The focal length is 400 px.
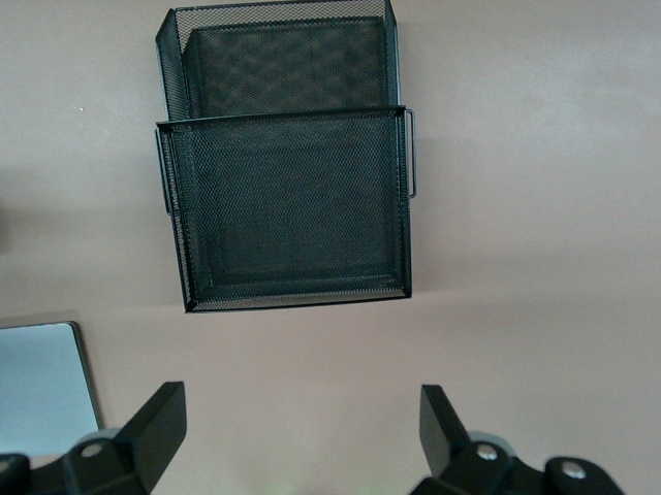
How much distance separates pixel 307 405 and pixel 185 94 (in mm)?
468

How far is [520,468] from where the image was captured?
0.343 ft

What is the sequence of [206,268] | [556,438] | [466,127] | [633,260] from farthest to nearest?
[556,438]
[633,260]
[466,127]
[206,268]

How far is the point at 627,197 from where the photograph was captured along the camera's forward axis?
55.8cm

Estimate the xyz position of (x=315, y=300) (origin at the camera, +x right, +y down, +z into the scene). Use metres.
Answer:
(-0.019, 0.056, 0.431)

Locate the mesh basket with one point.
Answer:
(290, 206)

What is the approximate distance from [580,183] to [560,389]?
315mm

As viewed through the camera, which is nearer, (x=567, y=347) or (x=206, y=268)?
(x=206, y=268)

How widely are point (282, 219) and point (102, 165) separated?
0.842ft

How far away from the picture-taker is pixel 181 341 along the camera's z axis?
0.593 metres

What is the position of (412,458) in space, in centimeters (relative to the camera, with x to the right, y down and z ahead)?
(12.7, 33.4, 63.3)

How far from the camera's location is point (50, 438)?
2.009 ft

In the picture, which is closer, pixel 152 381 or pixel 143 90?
pixel 143 90

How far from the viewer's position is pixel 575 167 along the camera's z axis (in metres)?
0.550

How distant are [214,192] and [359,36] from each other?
0.903ft

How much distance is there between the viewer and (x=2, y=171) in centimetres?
54.3

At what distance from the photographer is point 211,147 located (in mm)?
419

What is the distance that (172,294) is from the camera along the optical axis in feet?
1.900
